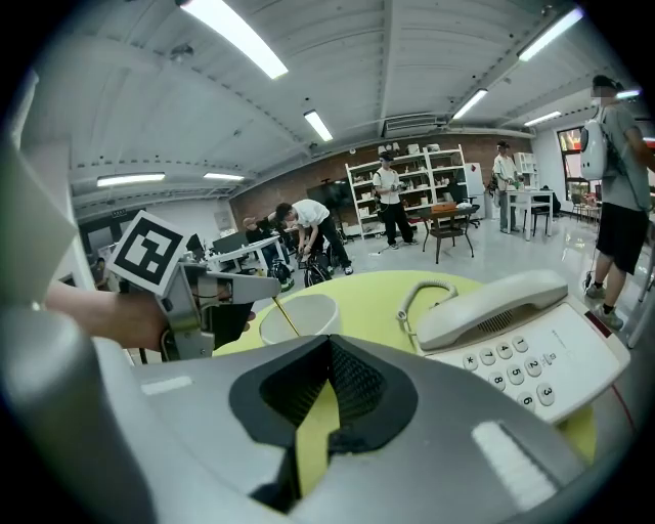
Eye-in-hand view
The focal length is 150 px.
Comparing the spot at column 223, row 265 with the spot at column 422, row 222, the nearer to the camera is the spot at column 422, row 222.
In this image, the depth of the spot at column 287, row 268 is roughly 2.2 meters.
From where the picture was taken, the spot at column 239, row 154 is about 2.9 meters away.
The distance between the lens and the spot at column 193, row 236 is 2.4 meters.
The Euclidean distance from the spot at column 422, row 222 to the spot at column 203, row 156 measures 5.0 meters.
The spot at column 300, row 288 has a depth from the camera of 2.1 meters.
The z-distance from the camera to the spot at column 203, row 156 is 2.3 meters.
The actual distance between the spot at column 239, row 154 and the spot at column 193, row 236 is close to 2.1 meters.
